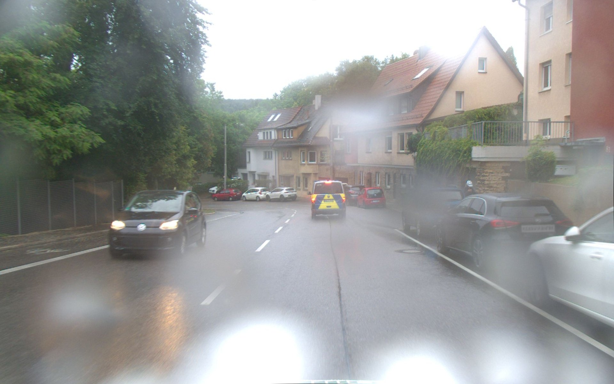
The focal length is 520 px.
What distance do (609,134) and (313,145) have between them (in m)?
39.8

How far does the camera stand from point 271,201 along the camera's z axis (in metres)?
58.5

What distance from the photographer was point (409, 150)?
3707cm

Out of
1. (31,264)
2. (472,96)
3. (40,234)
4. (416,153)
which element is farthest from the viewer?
(472,96)

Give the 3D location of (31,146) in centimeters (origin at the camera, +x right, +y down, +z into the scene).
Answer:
(-840, -120, 1546)

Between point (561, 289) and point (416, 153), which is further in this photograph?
point (416, 153)

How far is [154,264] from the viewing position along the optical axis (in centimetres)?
1108

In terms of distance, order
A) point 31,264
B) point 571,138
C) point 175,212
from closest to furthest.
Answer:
point 31,264 → point 175,212 → point 571,138

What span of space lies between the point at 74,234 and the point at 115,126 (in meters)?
5.65

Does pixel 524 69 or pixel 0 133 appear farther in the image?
pixel 524 69

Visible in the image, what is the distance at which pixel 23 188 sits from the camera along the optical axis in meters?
16.4

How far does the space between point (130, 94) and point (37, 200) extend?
521 cm

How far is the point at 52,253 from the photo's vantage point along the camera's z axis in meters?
12.3

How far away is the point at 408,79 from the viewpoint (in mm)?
43576

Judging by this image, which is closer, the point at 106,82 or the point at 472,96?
the point at 106,82

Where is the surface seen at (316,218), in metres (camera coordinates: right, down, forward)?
(0.24, 1.49, 26.92)

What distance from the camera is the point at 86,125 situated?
17.4 m

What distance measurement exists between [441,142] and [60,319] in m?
22.9

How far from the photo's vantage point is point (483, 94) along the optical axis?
3789 cm

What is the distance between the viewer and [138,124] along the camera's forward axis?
61.1ft

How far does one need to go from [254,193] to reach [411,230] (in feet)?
144

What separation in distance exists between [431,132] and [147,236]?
71.1 ft

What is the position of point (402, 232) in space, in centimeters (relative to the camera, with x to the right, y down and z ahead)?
(317, 147, 1816)
